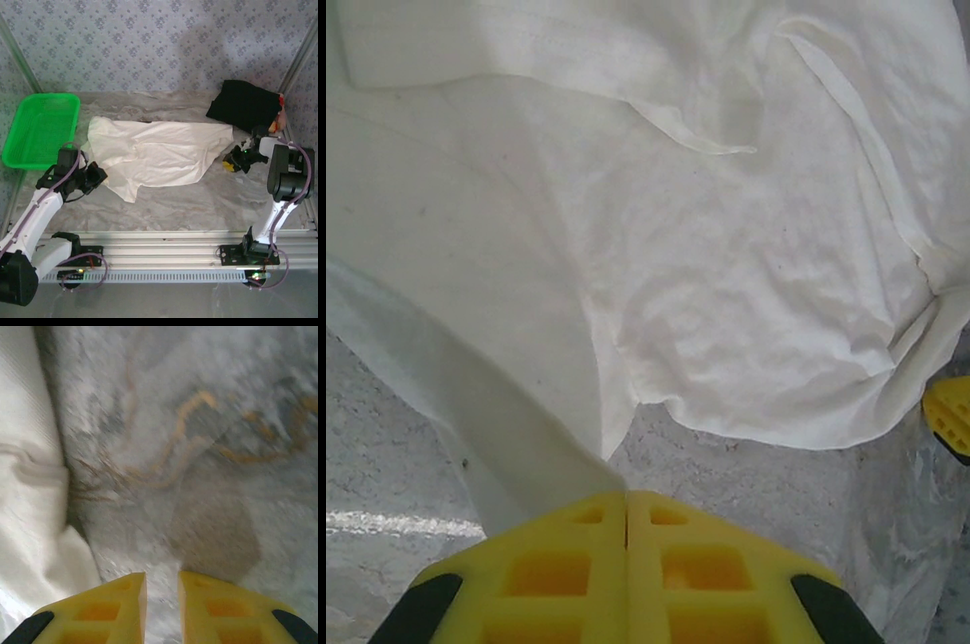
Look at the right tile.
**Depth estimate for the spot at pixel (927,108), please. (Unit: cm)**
It's 39.3 centimeters away.

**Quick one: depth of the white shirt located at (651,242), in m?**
0.236 meters from the camera.

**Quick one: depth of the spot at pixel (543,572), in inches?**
I'd say 2.8 inches.

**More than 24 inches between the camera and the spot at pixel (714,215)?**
Nope

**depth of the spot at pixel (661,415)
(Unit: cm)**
The depth is 26.5 centimeters.

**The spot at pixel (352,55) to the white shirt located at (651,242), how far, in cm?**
approx 13.2 centimeters

